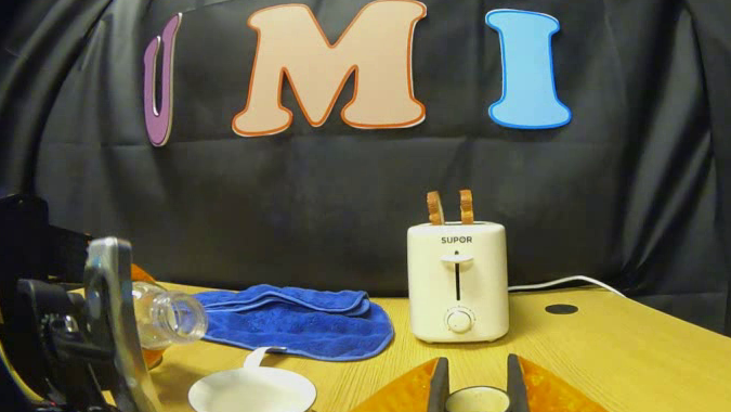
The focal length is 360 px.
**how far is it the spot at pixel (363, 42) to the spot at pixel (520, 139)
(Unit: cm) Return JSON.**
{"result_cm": 38.1}

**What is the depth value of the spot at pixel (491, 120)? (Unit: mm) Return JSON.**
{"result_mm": 609}

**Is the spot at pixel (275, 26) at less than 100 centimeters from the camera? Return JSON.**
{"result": true}

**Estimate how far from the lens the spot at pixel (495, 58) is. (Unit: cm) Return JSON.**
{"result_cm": 60.4}

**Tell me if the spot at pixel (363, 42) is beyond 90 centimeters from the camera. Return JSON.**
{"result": false}

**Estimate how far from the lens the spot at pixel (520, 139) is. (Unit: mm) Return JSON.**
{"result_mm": 600}

